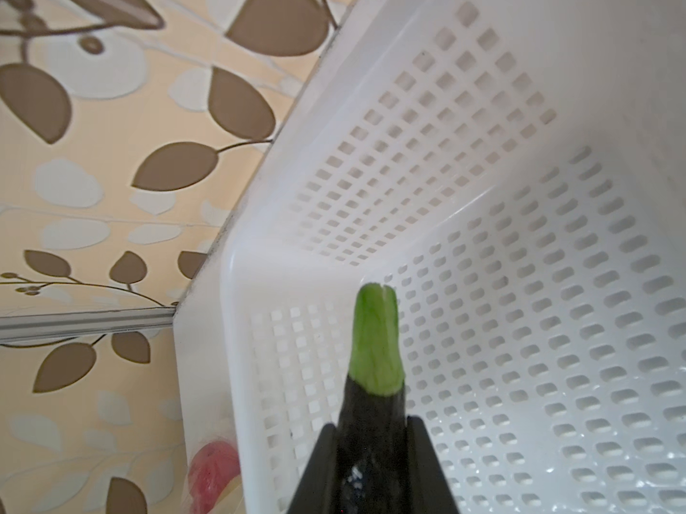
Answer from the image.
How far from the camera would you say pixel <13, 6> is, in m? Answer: Approx. 0.277 m.
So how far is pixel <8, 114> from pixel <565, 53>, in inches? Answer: Approx. 18.3 in.
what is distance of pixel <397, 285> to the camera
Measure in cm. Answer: Approx. 24.1 cm.
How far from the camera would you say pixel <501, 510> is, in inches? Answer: Approx. 7.0 in.
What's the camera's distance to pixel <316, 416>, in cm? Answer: Approx. 21.8 cm.
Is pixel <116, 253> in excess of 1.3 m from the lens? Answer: No.
